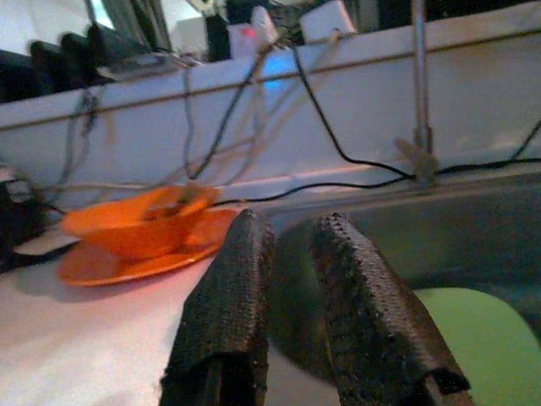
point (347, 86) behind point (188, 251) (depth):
114 mm
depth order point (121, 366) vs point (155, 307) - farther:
point (155, 307)
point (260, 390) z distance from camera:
64 mm
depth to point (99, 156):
596 mm
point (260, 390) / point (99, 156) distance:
622 mm
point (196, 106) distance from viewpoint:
550 mm
